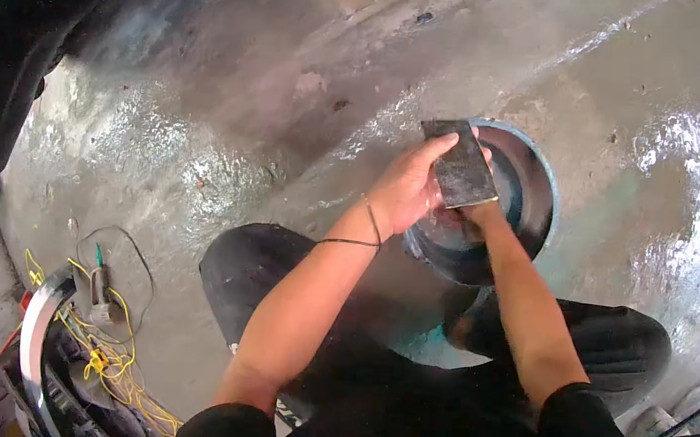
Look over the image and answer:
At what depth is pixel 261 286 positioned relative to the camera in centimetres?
36.0

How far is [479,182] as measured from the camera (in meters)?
0.345

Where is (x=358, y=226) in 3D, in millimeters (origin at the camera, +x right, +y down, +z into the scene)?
(9, 9, 350)

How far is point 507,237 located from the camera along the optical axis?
430 mm

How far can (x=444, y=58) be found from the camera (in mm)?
596

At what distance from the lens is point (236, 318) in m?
0.366

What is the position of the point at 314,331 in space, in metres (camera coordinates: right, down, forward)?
(-0.041, 0.126, 0.328)

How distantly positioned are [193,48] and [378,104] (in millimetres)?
518

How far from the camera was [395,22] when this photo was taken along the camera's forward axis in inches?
23.81

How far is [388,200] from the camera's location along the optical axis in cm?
33.3

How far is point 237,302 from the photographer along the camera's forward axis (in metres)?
0.362

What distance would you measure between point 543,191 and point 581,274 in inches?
19.19

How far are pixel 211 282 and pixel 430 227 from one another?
1.337 feet

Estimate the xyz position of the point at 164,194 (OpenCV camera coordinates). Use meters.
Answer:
(-0.504, -0.068, 0.724)

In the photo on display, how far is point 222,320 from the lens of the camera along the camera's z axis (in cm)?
37.3

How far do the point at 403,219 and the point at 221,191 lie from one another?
507 millimetres
